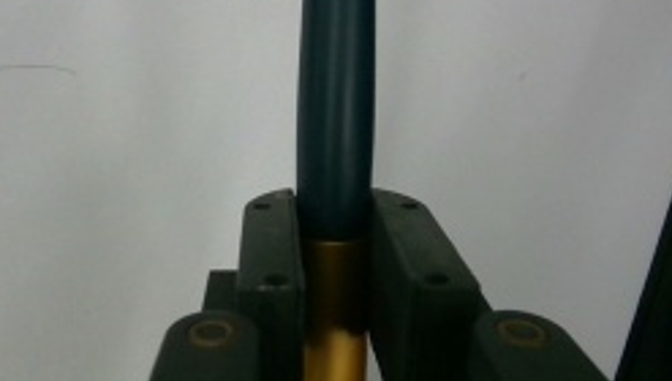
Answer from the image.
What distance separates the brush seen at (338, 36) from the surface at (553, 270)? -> Roughly 13 centimeters.
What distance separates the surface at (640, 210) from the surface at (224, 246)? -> Roughly 13 centimeters.
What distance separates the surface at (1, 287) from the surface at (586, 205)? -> Roughly 17 centimeters.
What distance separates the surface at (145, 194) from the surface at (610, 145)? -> Roughly 14 centimeters.
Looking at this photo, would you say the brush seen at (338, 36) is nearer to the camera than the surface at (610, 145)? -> Yep.
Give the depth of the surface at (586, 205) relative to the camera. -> Roughly 19 centimeters from the viewpoint.
